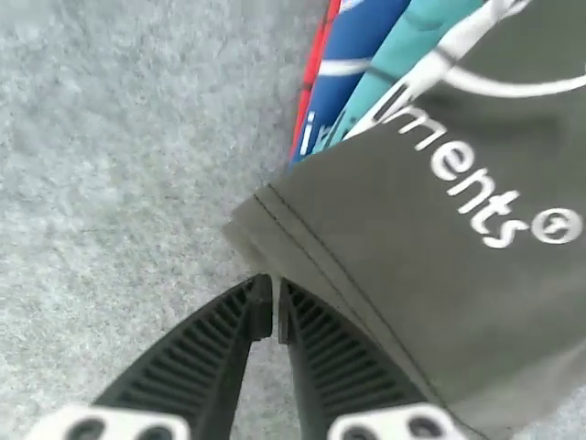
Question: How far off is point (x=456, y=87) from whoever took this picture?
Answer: 14.6cm.

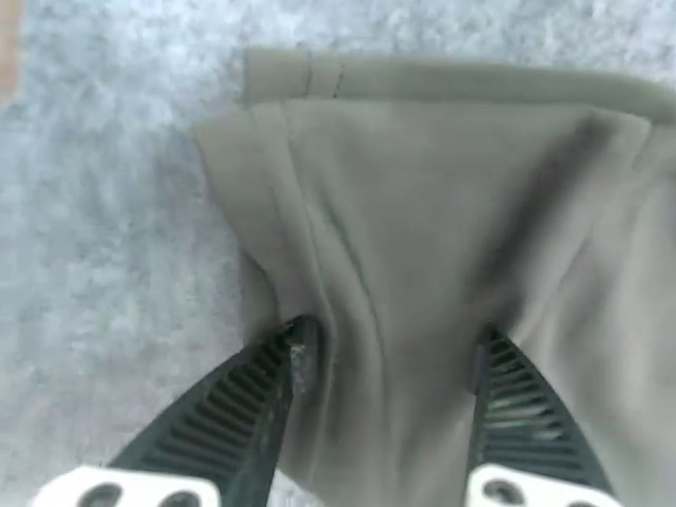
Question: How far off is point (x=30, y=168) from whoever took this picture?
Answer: 10.3cm.

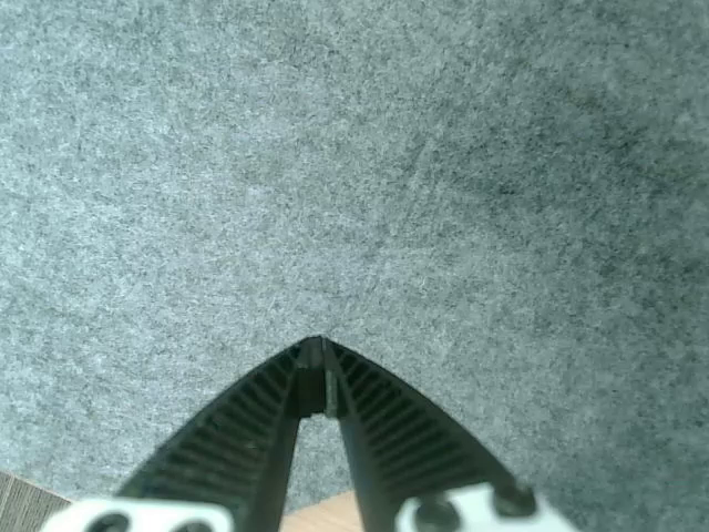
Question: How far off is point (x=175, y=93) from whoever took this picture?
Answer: 21.7cm.

